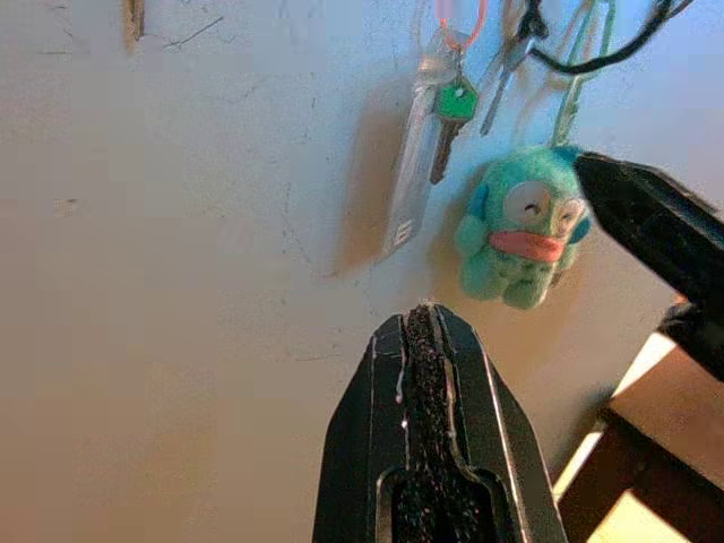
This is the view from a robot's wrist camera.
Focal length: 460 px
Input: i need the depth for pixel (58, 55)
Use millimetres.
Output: 152
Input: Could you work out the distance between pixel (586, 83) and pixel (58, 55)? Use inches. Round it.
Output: 9
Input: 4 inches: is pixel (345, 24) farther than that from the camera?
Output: yes
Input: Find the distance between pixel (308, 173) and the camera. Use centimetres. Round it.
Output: 20
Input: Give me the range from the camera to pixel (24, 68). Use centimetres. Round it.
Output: 15
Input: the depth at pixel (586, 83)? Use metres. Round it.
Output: 0.23
